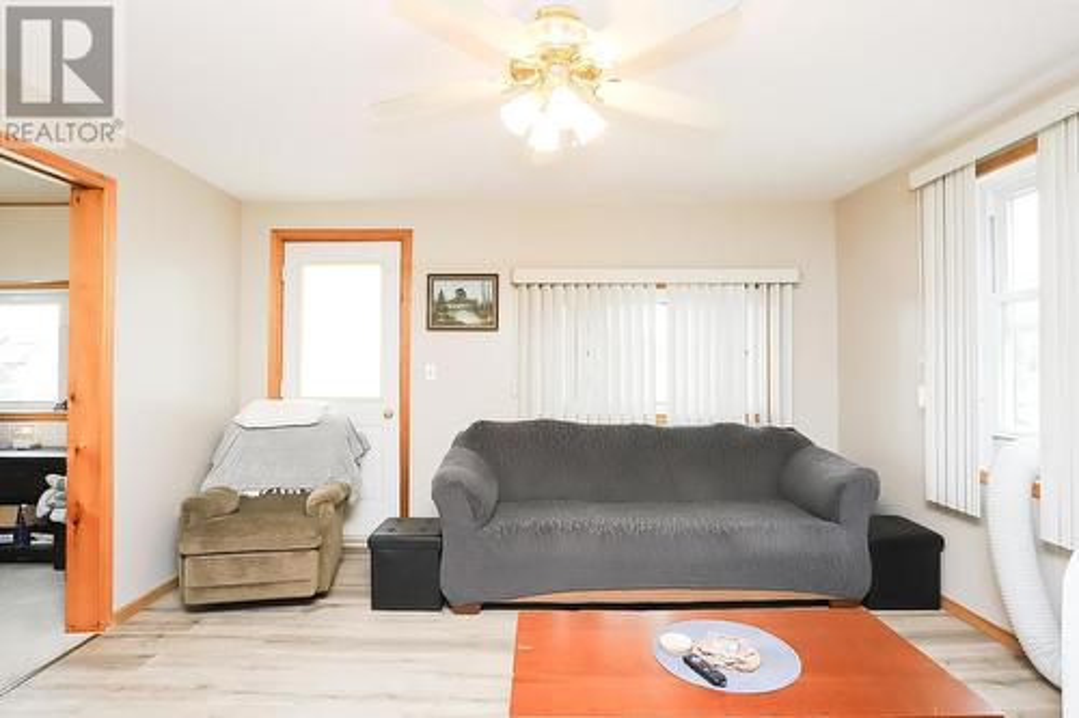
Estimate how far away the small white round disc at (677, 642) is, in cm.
189.6
